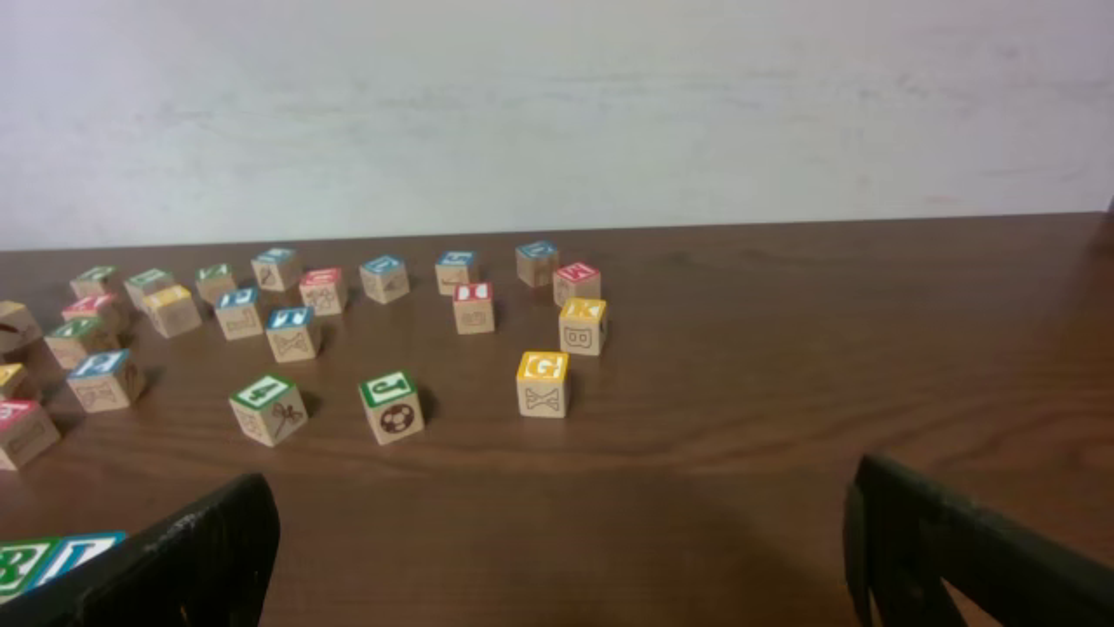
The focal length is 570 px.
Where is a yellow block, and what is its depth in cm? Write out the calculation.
Location: (543, 366)
Opposite edges: (521, 366), (566, 366)
Apparent size = 566 − 521 = 45 px
True size ≈ 2.9 cm
Depth = focal length × true size / apparent size = 570 × 2.9 / 45 = 36.7 cm
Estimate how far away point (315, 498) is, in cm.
31.5
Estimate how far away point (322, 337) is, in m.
0.459
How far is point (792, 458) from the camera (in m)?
0.322
